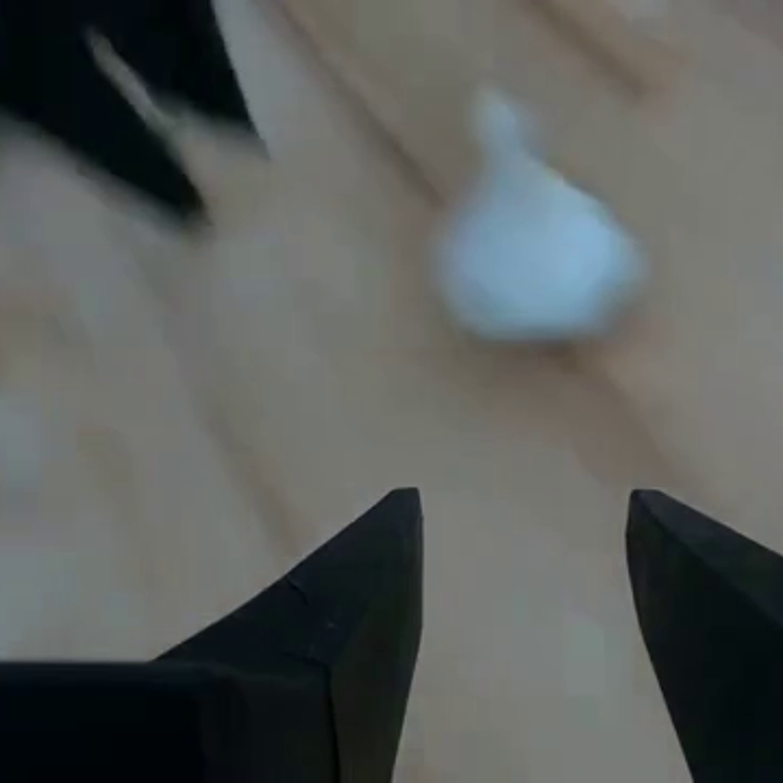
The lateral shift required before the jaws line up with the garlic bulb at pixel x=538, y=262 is 0.4 in to the right.
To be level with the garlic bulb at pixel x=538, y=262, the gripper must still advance 4.6 in.
